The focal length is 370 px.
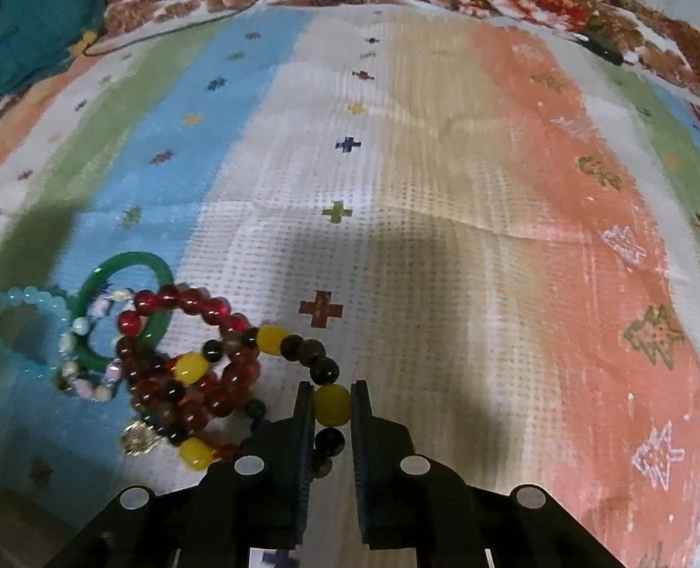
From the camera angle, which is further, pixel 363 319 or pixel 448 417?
pixel 363 319

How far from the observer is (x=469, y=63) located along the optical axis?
0.316 meters

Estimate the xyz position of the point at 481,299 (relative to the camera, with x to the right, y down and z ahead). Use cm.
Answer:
(6.3, 0.7, 17.3)

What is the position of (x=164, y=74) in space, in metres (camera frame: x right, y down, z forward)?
(-0.203, -0.238, 0.330)

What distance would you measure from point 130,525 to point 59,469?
0.145 m

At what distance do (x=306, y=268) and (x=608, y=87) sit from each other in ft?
1.413

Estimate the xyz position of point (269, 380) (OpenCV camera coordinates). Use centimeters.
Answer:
(-3.5, 4.2, 15.6)

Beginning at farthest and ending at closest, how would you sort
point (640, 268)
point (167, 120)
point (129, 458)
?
point (167, 120) → point (640, 268) → point (129, 458)

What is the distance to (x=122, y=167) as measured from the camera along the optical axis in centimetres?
24.5

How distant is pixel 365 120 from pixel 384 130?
0.018 m

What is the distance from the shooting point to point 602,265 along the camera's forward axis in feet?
0.602

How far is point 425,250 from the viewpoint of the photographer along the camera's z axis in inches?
7.36

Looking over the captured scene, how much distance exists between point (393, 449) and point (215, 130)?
0.858 ft

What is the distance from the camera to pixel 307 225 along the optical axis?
199 mm

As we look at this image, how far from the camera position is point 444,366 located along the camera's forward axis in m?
0.157

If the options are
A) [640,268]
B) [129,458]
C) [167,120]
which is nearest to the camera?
[129,458]

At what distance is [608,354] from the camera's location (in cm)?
15.7

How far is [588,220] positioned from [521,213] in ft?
0.168

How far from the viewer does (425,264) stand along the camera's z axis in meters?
0.183

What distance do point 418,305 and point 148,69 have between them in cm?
41.6

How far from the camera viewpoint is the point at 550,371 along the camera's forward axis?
0.505ft

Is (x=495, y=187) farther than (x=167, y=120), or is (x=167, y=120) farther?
(x=167, y=120)

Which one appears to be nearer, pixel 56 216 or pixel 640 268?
pixel 640 268
